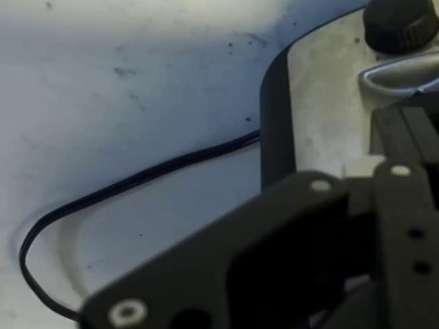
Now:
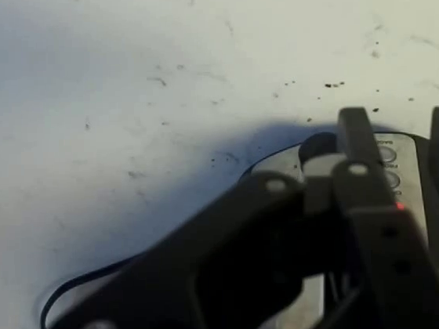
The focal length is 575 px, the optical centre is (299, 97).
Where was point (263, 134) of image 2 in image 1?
[301, 4]
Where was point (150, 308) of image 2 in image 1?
on the gripper
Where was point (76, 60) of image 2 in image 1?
out of view
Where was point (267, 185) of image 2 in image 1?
on the gripper
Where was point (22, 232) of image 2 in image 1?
out of view
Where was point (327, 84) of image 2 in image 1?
out of view
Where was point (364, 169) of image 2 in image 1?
on the gripper
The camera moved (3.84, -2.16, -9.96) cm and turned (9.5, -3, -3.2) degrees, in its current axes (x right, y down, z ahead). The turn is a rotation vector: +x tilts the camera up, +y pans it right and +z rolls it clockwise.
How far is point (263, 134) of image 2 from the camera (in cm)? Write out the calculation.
In image 1: (301, 4)
Lens distortion: small
With the camera's turn undone = (301, 4) rotated by (-9.5, 3, 3.2) degrees = (333, 101)
Shift in x = 333 - 263 = 70 px
Pixels from centre = 333 - 299 = 34 px
Depth = (focal length × move right - pixels from centre × move ahead) / shift = (575 × 3.84 - 34 × (-9.96)) / 70 = (2208 - (-338.64)) / 70 = 2546.64 / 70 = 36.4 cm
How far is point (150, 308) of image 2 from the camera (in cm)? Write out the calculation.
In image 1: it moves with the camera, so can't triangulate
Depth ≈ 8.6 cm
